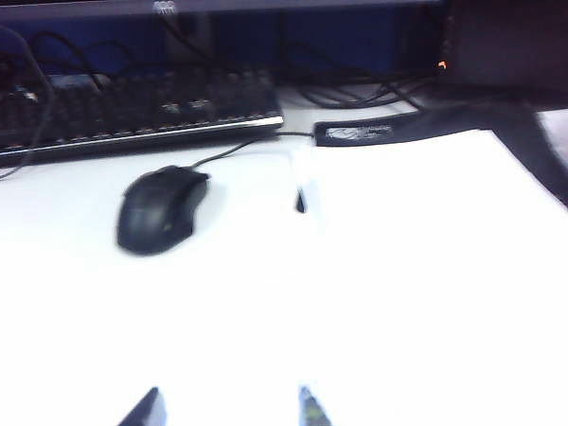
Measured at the fingertips, my distance to the mouse is 282 millimetres.
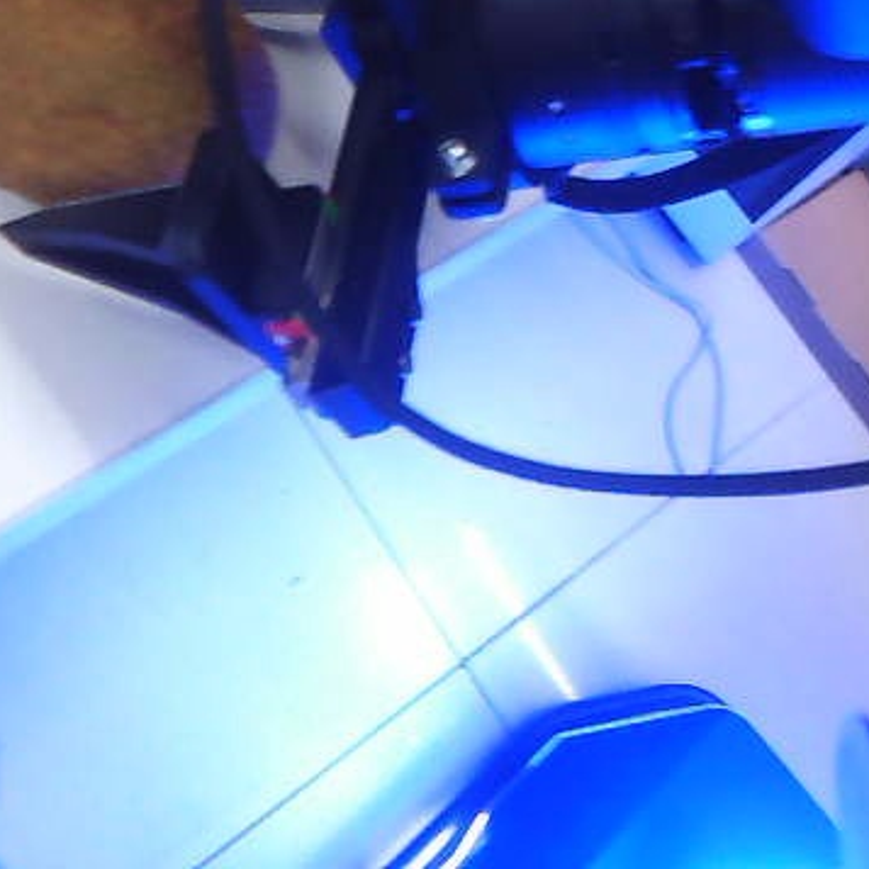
Measured at the fingertips, my distance to the tan-brown kiwi is 178 millimetres.
